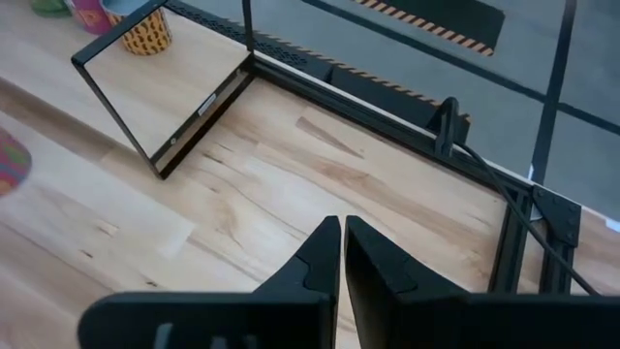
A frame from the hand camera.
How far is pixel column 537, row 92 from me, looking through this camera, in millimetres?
The camera is 1776 mm from pixel column 537, row 92.
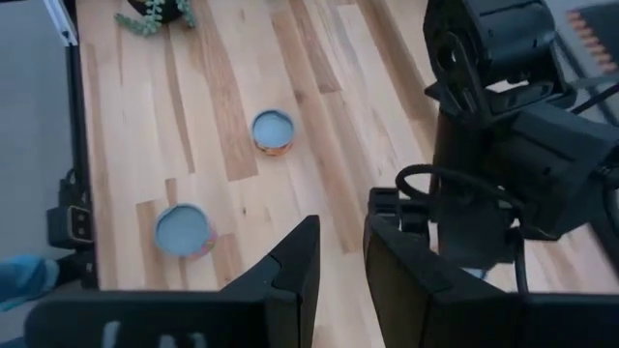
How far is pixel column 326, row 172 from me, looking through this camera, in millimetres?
The camera is 488 mm from pixel column 326, row 172.
